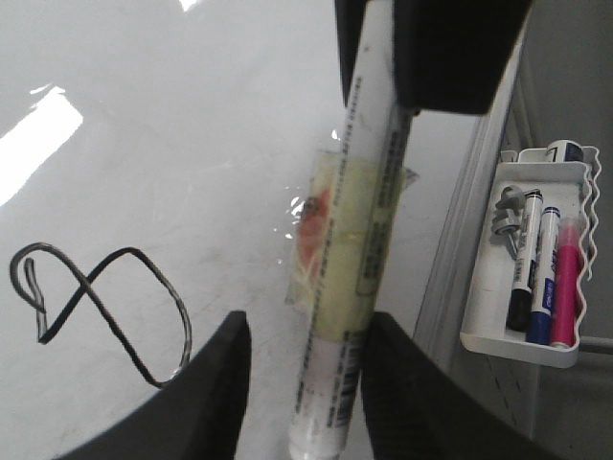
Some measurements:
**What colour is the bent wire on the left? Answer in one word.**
Black

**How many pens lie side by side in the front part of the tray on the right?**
three pens

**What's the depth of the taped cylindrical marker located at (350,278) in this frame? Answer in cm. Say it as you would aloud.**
Ten centimetres

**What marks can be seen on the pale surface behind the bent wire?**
small dark specks and smudges

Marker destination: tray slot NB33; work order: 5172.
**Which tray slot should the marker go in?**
The marker should go in tray slot NB33.

